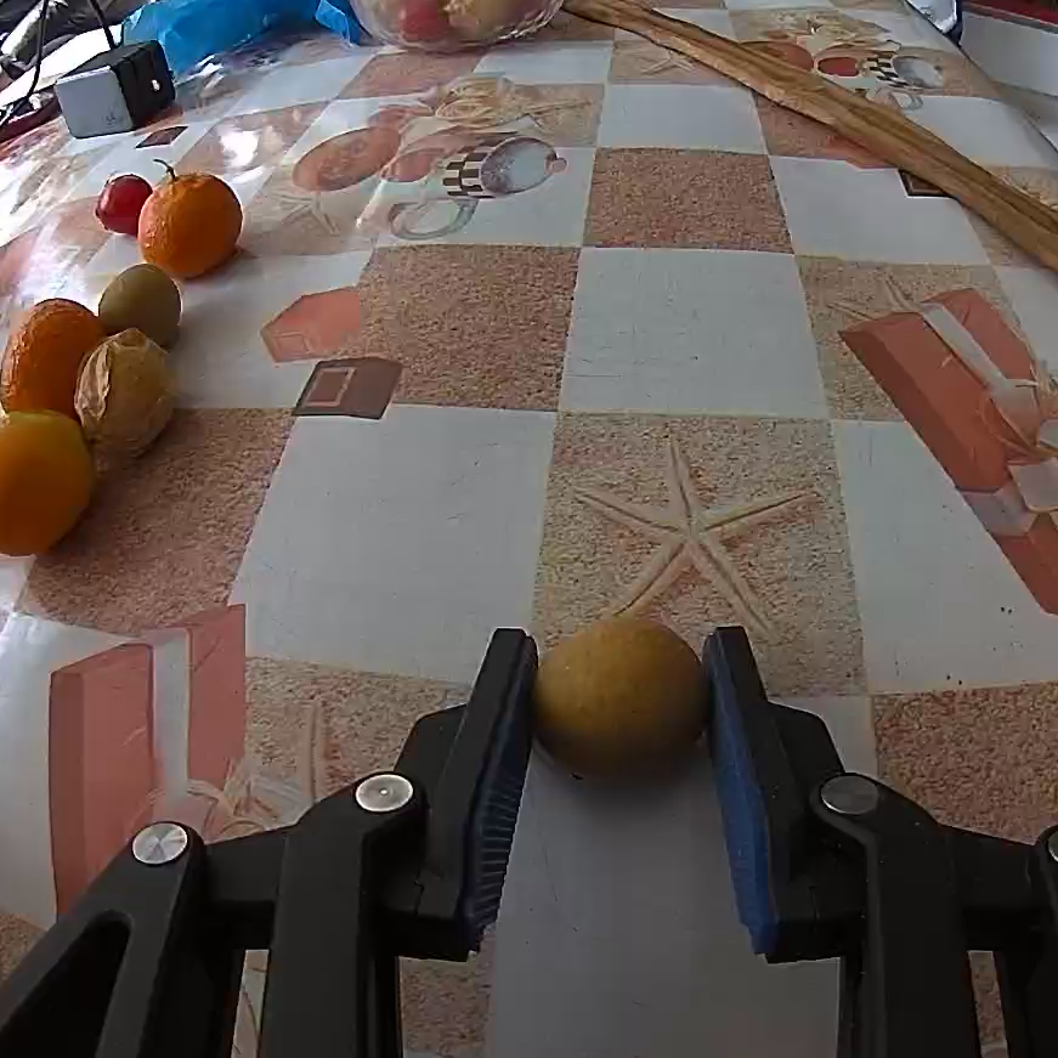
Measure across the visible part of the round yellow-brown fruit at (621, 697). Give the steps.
True size ≈ 2.5 cm
Opposite edges: (621, 612), (621, 784)
Size in the image = 784 - 612 = 172 px
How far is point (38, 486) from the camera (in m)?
0.128
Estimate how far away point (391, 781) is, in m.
0.074
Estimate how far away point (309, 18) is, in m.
0.407
